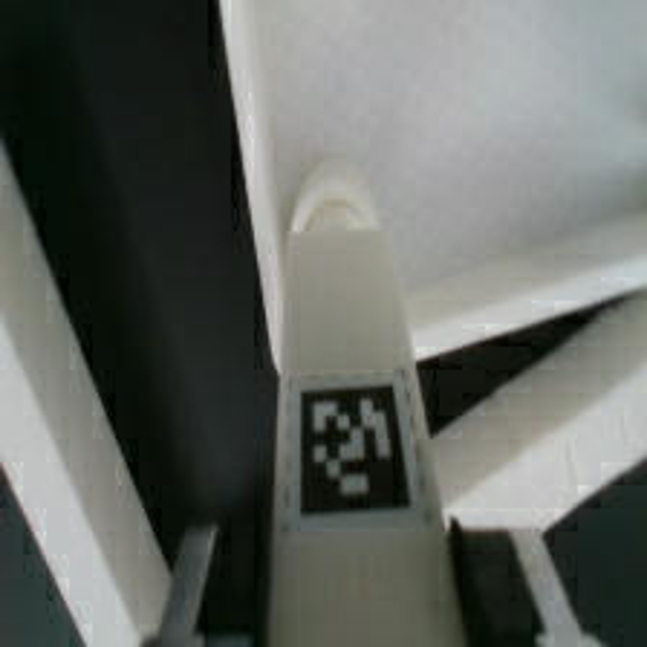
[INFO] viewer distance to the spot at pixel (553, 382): 18.4 cm
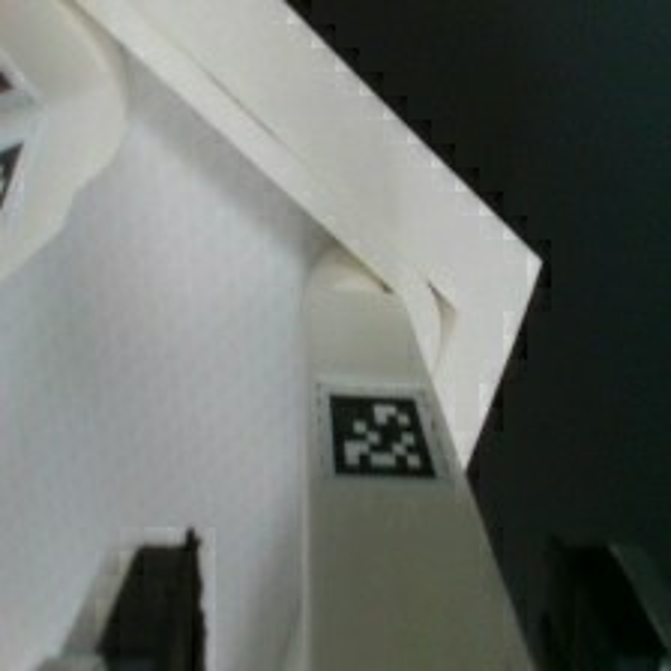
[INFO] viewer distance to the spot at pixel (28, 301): 17.0 cm
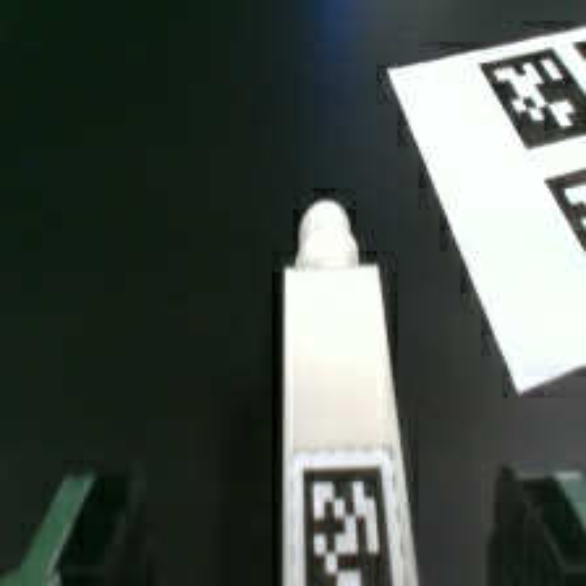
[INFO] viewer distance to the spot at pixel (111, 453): 14.3 cm
